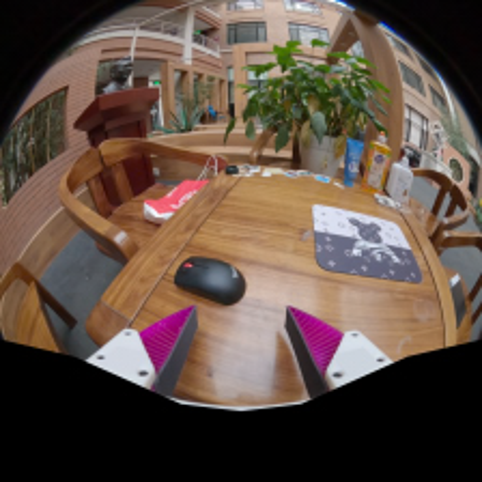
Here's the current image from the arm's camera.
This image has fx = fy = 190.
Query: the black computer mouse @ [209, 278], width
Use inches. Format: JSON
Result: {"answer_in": 2.0}
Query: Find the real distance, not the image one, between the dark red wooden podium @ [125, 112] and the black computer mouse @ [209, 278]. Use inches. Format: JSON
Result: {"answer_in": 61.5}
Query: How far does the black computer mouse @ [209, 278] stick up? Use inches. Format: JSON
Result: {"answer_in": 1.1}
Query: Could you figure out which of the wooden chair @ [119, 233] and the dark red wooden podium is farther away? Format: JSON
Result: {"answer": "dark red wooden podium"}
